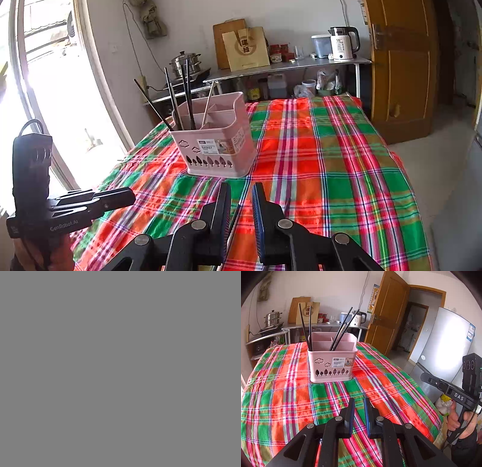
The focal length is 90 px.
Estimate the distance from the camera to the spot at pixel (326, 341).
256 millimetres

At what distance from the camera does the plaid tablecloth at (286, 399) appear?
194 millimetres

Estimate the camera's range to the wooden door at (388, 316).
1320 millimetres

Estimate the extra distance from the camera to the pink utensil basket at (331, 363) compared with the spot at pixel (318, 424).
81 millimetres

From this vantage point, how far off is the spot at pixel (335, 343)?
233 millimetres

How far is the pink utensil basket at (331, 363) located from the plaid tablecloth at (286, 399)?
177 millimetres

